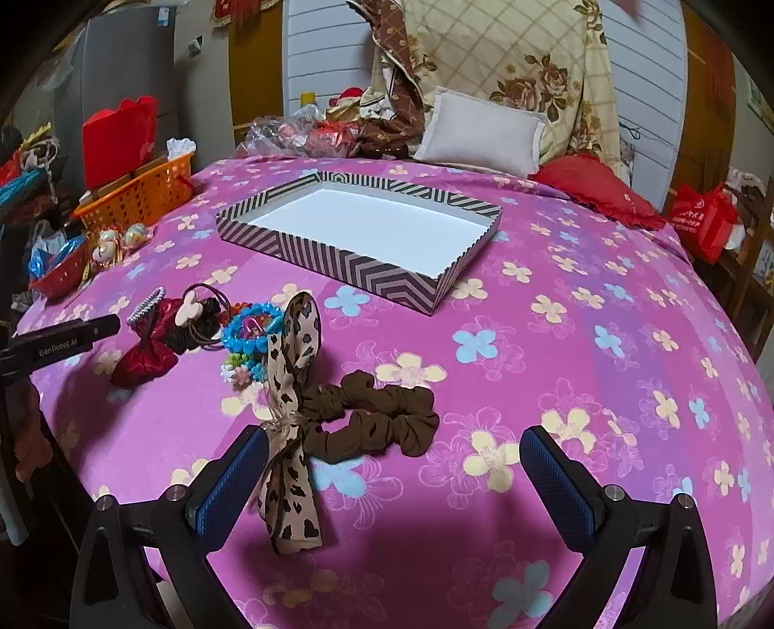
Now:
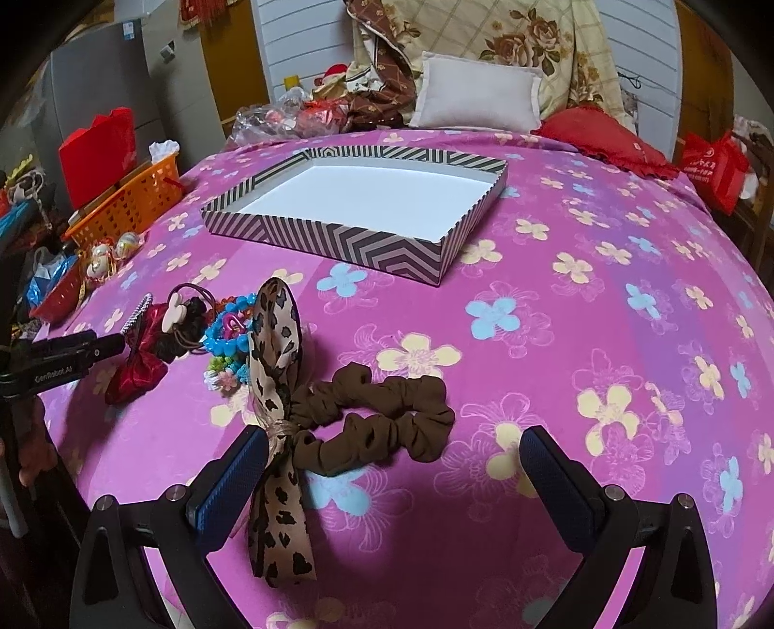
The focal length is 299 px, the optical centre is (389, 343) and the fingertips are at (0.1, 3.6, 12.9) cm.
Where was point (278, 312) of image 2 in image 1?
[302, 321]
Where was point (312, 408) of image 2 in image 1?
[321, 405]
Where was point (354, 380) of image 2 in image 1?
[360, 383]
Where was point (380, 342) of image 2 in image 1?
[379, 357]
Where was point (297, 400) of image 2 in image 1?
[309, 396]
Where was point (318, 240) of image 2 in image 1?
[328, 262]
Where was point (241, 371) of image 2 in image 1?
[255, 368]
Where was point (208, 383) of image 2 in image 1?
[225, 375]
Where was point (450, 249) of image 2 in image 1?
[444, 285]
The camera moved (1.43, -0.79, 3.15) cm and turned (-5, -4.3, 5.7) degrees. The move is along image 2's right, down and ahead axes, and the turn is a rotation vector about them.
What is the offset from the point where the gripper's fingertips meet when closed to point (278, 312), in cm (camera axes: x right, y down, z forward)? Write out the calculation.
Match in image 1: (302, 321)
Lens distortion: too large to triangulate
Estimated depth ≈ 13.8 cm
Right of the camera ≈ -5.4 cm
Down from the camera ≈ -1.5 cm
Offset = (right, down, depth) − fingertips = (-5.4, -1.5, 13.8) − (0.1, 3.6, 12.9) = (-5.5, -5.1, 0.9) cm
Would closing now pinch that exact spot? no
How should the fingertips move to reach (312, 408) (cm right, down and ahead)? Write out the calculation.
Match in image 1: (321, 405)
Lens distortion: small
Without the rotation = (321, 405) rotated by (5, 4.3, -5.7) degrees = (350, 383)
Parallax in x = 350 − 312 = 38 px
Pixels from centre = 350 − 389 = -39 px
Depth = (focal length × move right − pixels from centre × move ahead) / parallax = (299 × 1.43 − (-39) × 3.15) / 38 = (427.57 − (-122.85)) / 38 = 550.42 / 38 = 14.5 cm
Right of the camera ≈ -3.9 cm
Down from the camera ≈ 3.3 cm
Offset = (right, down, depth) − fingertips = (-3.9, 3.3, 14.5) − (0.1, 3.6, 12.9) = (-4.0, -0.3, 1.6) cm
Would closing now pinch that exact spot? no
